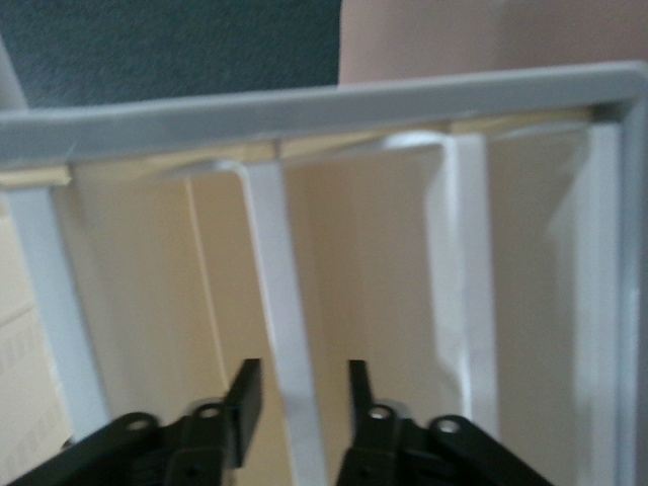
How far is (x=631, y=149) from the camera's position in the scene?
0.152m

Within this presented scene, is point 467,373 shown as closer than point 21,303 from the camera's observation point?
Yes

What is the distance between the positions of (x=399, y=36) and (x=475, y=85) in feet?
0.915

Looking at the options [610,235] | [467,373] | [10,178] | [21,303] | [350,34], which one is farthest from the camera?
[350,34]

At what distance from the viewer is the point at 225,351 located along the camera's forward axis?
22.8cm

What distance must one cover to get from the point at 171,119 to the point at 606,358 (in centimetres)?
19.6

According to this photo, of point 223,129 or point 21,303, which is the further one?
point 21,303

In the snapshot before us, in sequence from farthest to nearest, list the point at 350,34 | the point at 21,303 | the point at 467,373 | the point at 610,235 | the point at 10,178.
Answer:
the point at 350,34, the point at 21,303, the point at 610,235, the point at 467,373, the point at 10,178

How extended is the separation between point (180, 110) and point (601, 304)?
181mm

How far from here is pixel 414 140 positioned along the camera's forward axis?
133 mm

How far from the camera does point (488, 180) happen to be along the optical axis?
0.139 meters

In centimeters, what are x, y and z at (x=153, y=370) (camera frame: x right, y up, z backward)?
(-7.0, -5.0, -15.8)

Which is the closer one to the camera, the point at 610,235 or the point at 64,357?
the point at 64,357

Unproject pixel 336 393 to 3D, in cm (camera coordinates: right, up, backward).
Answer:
(0.5, -7.0, -18.8)

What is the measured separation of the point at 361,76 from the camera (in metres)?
0.471

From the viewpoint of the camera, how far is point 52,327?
0.379 feet

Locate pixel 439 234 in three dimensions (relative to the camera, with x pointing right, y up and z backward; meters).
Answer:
(0.042, 0.005, -0.146)

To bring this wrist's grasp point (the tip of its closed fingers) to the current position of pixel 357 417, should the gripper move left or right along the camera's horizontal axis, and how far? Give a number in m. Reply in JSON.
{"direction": "right", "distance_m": 0.020}

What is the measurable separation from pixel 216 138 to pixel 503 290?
144mm

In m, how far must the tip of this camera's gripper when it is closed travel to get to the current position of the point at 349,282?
0.062

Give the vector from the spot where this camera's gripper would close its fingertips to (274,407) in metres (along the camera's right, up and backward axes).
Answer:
(-0.019, -0.026, -0.052)

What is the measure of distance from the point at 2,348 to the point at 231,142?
17.7 centimetres

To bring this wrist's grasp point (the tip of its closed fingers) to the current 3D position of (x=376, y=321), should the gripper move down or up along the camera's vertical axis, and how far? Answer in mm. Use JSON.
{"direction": "up", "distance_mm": 25}

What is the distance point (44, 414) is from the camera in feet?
0.709

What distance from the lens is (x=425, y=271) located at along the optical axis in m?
0.160

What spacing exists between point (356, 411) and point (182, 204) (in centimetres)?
13.8

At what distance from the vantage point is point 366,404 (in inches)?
4.93
